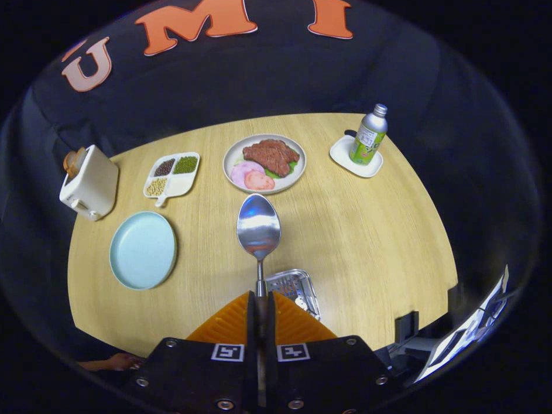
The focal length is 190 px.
Q: Please verify whether the lens is less than 20 cm from the point at (184, 192).
1. No
2. Yes
A: 1
Q: Please verify whether the lens is less than 34 cm from the point at (388, 155).
1. No
2. Yes
A: 1
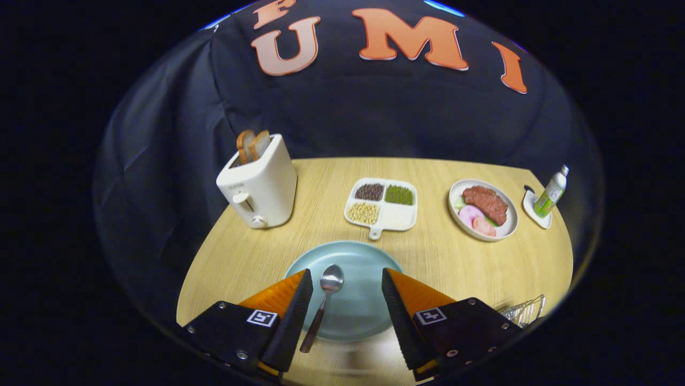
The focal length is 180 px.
Q: Please verify whether the lens is less than 70 cm from the point at (287, 268).
1. Yes
2. No
A: 1
Q: Please verify whether the lens is less than 59 cm from the point at (355, 255).
1. No
2. Yes
A: 2
